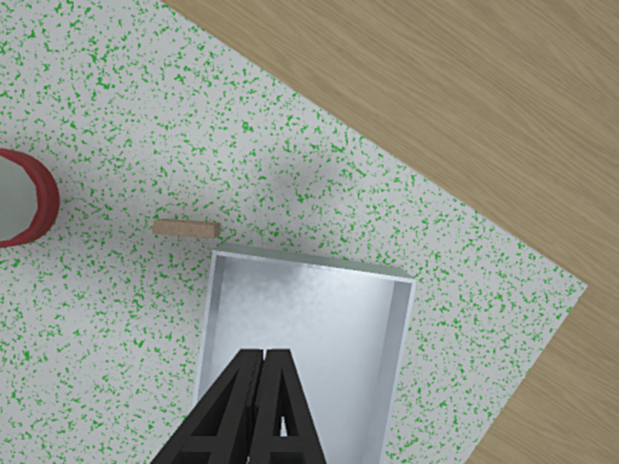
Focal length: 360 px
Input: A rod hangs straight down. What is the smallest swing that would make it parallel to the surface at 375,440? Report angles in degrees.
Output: 0 deg
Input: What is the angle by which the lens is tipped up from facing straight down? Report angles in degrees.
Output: 6 deg
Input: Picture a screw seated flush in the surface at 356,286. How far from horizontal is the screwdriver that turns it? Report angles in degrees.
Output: 90 deg
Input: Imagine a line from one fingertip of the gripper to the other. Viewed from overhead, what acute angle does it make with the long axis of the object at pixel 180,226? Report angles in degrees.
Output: 4 deg
